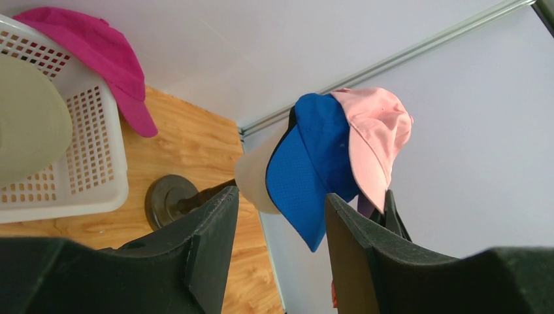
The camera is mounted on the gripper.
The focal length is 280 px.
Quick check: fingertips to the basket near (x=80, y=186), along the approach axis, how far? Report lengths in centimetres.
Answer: 16
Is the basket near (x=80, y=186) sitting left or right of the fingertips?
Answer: left
